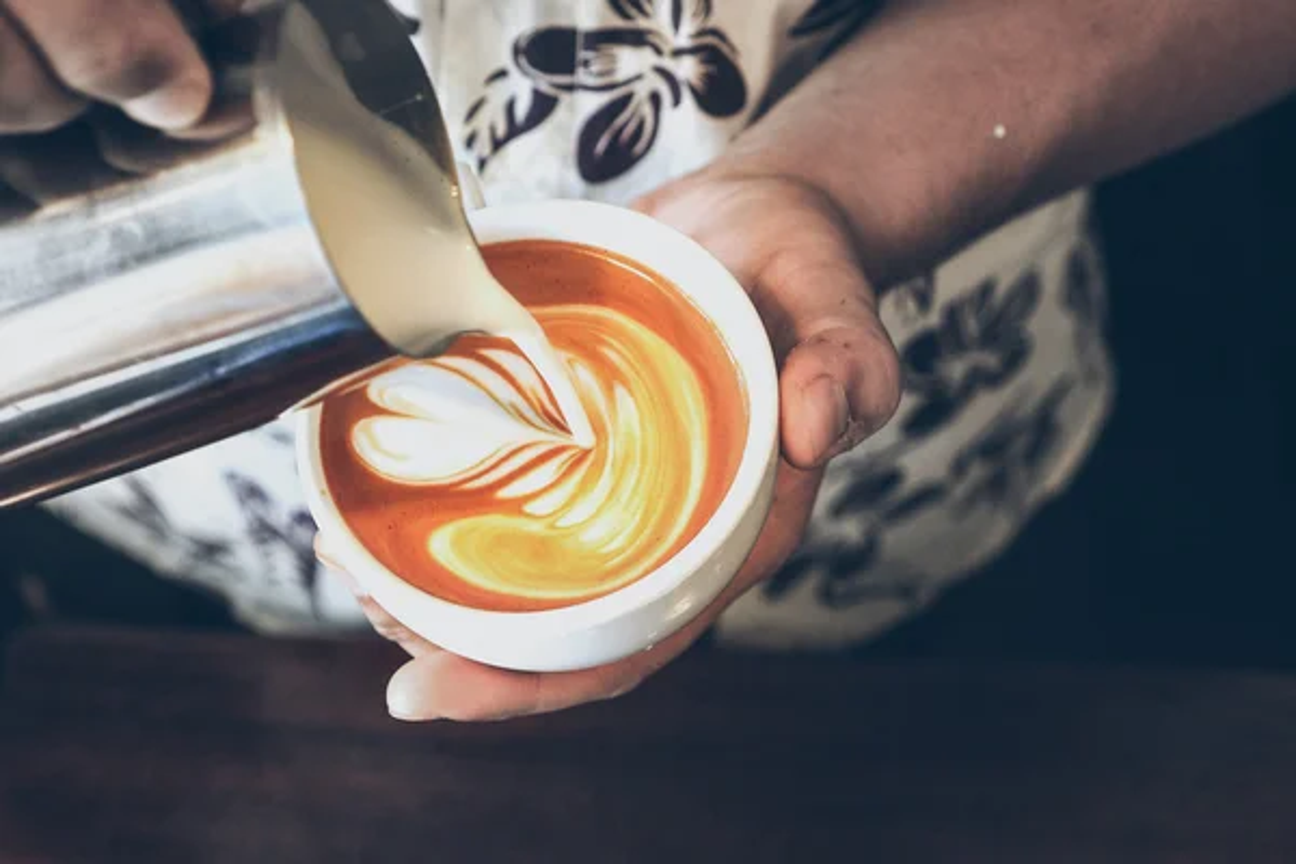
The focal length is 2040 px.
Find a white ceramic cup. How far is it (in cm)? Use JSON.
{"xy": [666, 582], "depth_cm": 44.4}
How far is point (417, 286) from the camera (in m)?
0.42
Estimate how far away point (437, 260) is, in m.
0.43
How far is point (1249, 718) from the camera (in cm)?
60.2
